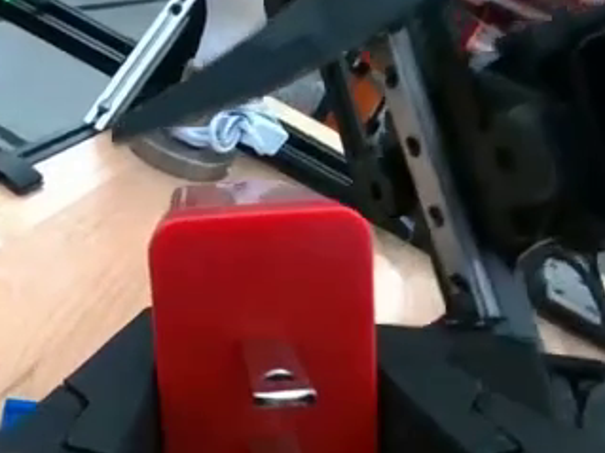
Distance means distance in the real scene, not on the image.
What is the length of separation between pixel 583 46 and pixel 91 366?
5.36 inches

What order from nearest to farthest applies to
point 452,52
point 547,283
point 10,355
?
point 452,52
point 10,355
point 547,283

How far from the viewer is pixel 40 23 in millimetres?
612

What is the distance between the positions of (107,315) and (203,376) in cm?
26.7

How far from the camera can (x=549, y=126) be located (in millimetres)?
159

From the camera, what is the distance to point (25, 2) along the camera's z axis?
614 millimetres

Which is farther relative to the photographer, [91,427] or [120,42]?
[120,42]

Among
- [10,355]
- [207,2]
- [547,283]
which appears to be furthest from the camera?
[547,283]

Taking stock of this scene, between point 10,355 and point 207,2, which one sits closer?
point 10,355

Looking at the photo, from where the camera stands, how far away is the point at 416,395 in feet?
0.25

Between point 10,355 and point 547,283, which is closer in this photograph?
point 10,355

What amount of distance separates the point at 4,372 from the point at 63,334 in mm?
41

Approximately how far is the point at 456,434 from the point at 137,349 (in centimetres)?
4.2

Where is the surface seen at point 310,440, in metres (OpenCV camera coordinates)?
(0.001, 0.028, 0.081)

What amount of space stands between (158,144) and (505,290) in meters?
0.36

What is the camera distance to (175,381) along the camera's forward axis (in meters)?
0.08

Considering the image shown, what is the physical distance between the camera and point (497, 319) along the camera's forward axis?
0.18m

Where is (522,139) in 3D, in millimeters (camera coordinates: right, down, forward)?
(52, -21, 161)

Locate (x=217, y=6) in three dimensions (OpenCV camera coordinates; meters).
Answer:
(-0.064, -0.163, 0.453)

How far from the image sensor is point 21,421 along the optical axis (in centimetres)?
6.1

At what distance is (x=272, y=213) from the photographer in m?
0.08

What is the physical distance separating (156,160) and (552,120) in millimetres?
370

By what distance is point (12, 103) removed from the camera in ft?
7.14
